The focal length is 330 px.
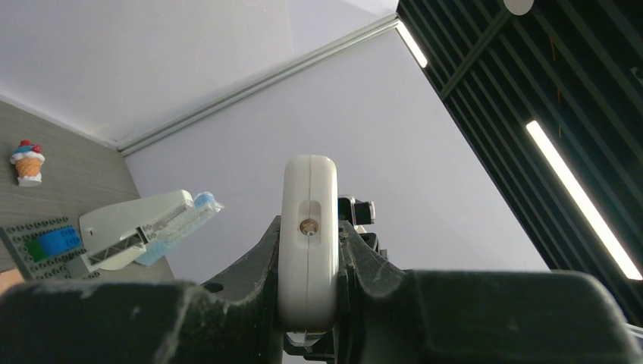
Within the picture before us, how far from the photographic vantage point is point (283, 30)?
2.825ft

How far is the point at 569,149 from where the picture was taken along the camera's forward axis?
2.116 meters

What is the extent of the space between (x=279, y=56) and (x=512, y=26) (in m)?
1.835

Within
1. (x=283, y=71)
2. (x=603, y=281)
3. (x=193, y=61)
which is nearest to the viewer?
(x=193, y=61)

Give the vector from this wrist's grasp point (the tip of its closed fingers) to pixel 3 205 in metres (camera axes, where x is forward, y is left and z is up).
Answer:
(0.333, 0.470, -0.016)

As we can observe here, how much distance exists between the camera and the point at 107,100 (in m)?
0.764

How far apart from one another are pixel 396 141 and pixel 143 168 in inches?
29.99

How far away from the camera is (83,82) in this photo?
2.237ft

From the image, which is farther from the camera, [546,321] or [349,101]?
[349,101]

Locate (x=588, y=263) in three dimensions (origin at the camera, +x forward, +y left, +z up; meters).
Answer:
(2.372, -1.951, -0.591)

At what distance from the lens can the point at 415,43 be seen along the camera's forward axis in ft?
10.236

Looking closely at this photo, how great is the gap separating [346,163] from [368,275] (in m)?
0.901

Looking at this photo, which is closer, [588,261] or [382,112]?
[382,112]

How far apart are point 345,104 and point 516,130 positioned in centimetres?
200.4

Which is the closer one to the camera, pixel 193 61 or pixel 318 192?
pixel 318 192

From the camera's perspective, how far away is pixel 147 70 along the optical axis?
744 millimetres

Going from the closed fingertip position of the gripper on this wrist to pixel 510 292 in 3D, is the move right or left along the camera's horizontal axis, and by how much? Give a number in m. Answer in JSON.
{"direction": "right", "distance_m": 0.023}

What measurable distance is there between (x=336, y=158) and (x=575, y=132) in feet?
6.059

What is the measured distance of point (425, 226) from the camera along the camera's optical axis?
0.942 meters

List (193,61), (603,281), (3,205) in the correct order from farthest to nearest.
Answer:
(603,281)
(193,61)
(3,205)

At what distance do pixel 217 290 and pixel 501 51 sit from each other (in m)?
2.671

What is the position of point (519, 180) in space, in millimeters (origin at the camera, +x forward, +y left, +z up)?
(2680, -1627, 16)

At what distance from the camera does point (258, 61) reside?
3.043 feet

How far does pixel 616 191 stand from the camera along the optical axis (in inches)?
76.10

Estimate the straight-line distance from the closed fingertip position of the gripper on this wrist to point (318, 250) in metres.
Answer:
0.056

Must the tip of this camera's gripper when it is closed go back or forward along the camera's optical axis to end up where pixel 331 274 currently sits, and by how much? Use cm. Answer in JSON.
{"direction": "back", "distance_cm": 5.8}

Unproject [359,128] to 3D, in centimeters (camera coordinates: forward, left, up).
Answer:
(99.8, -11.4, 16.5)
